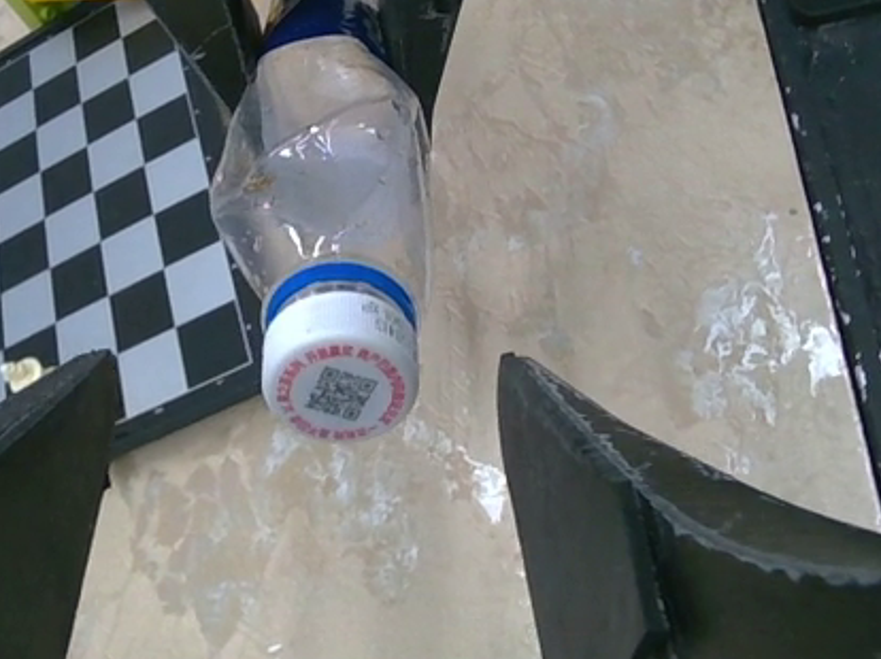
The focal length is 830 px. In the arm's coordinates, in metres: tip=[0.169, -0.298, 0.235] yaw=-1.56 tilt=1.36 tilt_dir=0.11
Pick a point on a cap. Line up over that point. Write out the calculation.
Cap: at (337, 375)
Where the gripper would land: (310, 382)
Error right in the image ≈ 0.004 m
Error up in the image ≈ 0.002 m
Image right, in the arm's axes = (cos(yaw), sin(yaw)) = (cos(-1.56), sin(-1.56)) = (0.011, -1.000)
Image up, in the arm's axes = (-sin(yaw), cos(yaw)) = (1.000, 0.011)
Move = error right × image right + error up × image up = 0.004 × (0.011, -1.000) + 0.002 × (1.000, 0.011) = (0.002, -0.004) m
New position = tip + move = (0.169, -0.298) + (0.002, -0.004) = (0.171, -0.302) m
Distance to move = √(0.002² + (-0.004)²) = 0.004 m
Already lined up (within 0.02 m)? 0.004 < 0.02, so yes
